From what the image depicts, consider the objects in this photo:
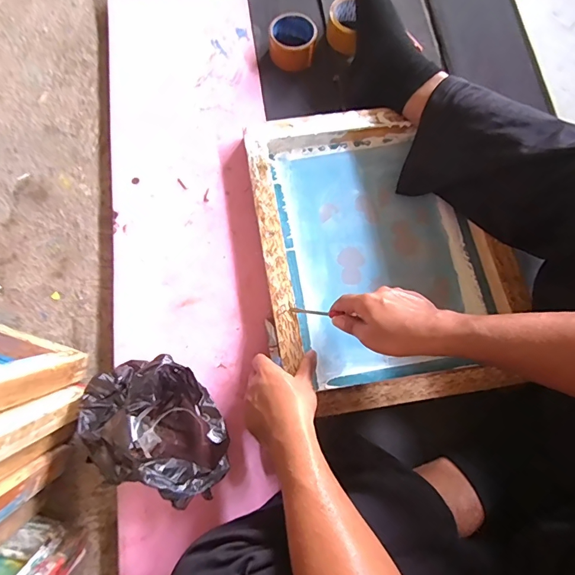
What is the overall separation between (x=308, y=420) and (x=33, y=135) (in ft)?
2.21

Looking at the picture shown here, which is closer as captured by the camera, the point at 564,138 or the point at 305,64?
the point at 564,138

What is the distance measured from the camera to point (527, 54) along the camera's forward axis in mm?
753

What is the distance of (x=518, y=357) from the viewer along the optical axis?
40.1cm

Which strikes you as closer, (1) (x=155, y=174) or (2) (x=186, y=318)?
(2) (x=186, y=318)

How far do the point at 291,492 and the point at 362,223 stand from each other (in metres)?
0.41

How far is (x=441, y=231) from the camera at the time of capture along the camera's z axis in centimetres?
64.4

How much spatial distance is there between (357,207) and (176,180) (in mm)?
302

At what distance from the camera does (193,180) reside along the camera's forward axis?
672 millimetres

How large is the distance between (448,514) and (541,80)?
29.22 inches

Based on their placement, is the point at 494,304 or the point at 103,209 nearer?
the point at 494,304

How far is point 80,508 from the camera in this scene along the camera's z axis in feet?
1.78

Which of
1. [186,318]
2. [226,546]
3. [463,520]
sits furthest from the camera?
[186,318]

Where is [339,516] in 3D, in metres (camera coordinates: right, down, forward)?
(0.049, 0.216, 0.382)

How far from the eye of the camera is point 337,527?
0.37m

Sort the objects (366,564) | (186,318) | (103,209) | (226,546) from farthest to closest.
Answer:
(103,209)
(186,318)
(226,546)
(366,564)

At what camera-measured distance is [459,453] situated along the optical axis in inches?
20.12

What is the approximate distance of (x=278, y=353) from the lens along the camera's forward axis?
0.56m

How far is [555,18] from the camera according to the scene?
0.76m

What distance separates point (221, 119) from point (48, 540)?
2.164 ft

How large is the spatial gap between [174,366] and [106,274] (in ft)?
0.81

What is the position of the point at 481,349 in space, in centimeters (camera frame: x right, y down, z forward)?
(19.9, 6.4, 41.6)

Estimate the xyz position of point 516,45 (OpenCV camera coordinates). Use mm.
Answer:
(427, -452, 756)
